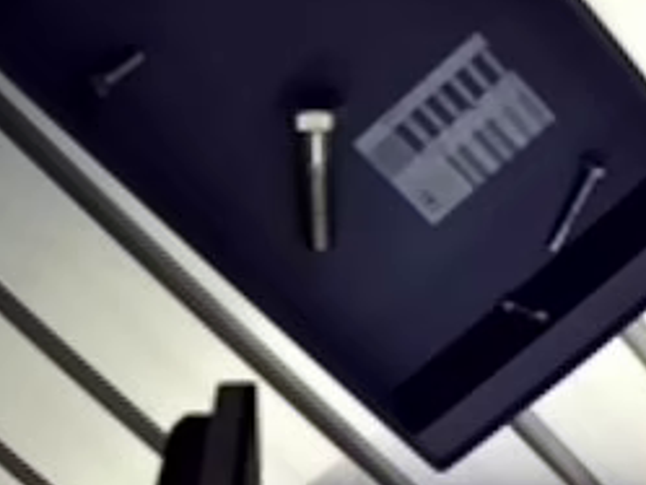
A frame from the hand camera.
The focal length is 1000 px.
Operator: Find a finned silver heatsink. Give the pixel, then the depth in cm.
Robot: I can't spot any finned silver heatsink.
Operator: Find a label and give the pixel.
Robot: [455, 128]
